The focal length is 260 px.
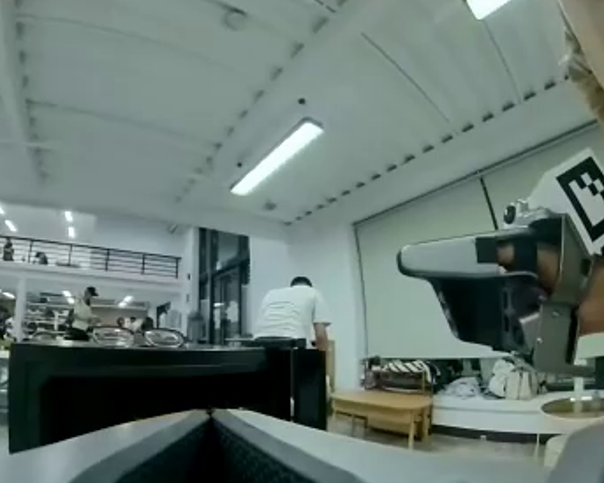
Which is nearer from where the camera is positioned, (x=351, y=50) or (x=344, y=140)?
(x=351, y=50)

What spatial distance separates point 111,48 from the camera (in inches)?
53.38

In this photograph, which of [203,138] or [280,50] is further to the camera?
[203,138]

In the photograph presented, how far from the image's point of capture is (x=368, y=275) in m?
3.81

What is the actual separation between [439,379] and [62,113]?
176.96 inches

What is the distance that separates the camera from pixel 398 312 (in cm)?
344.2

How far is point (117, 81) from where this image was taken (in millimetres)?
1618

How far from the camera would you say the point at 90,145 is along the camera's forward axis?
7.007 ft

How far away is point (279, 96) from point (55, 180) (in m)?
2.94

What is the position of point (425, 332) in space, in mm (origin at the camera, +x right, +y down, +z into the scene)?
(1530, 1042, 3166)

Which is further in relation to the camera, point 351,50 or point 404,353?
point 404,353

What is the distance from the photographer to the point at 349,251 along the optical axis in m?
3.88

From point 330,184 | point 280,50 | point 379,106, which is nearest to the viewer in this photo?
point 280,50

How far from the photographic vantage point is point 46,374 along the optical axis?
0.562 feet

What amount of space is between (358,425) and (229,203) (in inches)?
133.48

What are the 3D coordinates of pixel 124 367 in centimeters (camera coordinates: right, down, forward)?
(-19.9, 14.7, 23.8)

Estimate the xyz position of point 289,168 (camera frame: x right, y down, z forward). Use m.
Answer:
(-0.126, -0.877, 3.225)

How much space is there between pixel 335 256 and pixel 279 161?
1993mm

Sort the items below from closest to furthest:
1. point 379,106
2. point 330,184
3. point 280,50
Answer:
point 280,50, point 379,106, point 330,184

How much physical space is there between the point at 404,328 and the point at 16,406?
12.150ft

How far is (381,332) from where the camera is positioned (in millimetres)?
3540

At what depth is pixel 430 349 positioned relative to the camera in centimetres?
306.8

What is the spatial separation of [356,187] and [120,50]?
318.2cm
